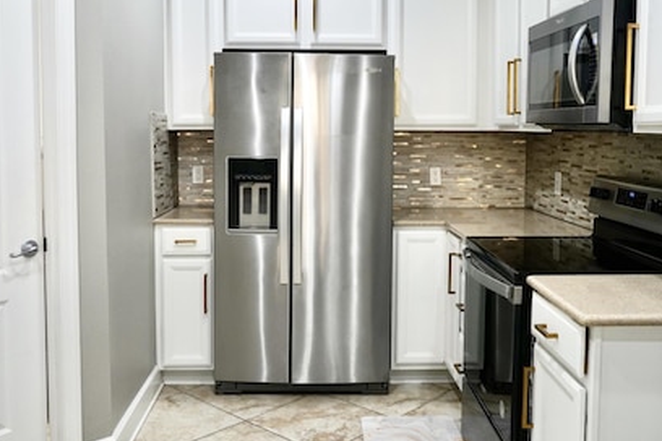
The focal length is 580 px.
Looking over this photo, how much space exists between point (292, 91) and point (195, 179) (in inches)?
40.0

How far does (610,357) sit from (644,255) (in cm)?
72

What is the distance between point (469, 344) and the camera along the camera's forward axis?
2.55 meters

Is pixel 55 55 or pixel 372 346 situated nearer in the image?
pixel 55 55

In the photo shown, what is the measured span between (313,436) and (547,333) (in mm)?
1355

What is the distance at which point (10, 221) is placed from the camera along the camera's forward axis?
2157 mm

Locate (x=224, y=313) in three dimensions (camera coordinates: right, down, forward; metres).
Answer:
(-0.54, 0.47, 3.03)

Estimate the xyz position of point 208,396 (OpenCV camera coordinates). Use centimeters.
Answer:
(-64, 92, 313)

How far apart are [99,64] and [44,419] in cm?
140

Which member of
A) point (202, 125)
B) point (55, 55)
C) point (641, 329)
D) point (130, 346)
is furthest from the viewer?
point (202, 125)

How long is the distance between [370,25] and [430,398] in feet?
6.65

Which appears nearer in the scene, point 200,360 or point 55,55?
point 55,55

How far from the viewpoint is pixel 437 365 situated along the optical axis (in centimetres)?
321

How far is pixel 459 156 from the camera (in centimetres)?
361

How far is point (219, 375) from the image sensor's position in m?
3.09

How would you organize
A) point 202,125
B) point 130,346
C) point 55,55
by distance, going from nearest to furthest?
point 55,55 → point 130,346 → point 202,125

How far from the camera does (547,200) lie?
10.9ft

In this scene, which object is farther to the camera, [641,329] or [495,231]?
[495,231]

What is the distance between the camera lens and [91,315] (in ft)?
7.67

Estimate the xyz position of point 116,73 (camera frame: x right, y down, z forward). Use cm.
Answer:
(-90, -62, 239)

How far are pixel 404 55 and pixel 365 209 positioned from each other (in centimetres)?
92

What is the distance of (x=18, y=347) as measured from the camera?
2.24 meters

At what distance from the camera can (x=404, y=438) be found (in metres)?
2.69
